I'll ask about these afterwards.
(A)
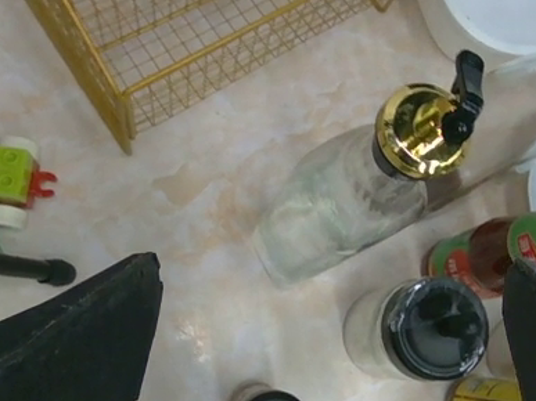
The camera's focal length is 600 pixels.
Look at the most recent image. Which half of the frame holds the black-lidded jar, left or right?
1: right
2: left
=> 1: right
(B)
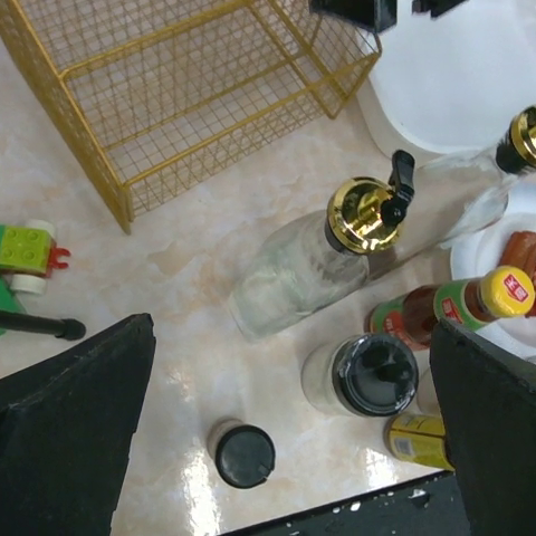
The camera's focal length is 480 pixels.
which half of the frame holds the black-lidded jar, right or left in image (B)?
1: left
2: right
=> 2: right
